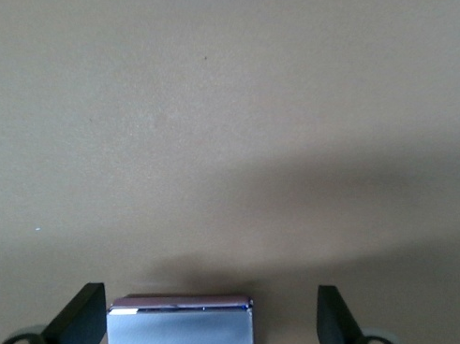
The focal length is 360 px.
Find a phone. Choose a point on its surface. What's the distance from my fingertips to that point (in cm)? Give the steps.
Where the fingertips would meet: pixel (215, 294), depth ≈ 16.4 cm
Phone: pixel (177, 339), depth ≈ 18.2 cm
Ahead = object depth - fingertip depth = 18.2 - 16.4 = 1.8 cm
Right of the fingertips ≈ -2.0 cm
Down from the fingertips ≈ 2.9 cm
Straight-line distance = sqrt(ahead^2 + right^2 + down^2) = sqrt(1.8^2 + (-2.0)^2 + 2.9^2) = 4.0 cm
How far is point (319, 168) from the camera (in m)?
0.19
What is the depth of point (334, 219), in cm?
18.7
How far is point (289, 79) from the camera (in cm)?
18.5
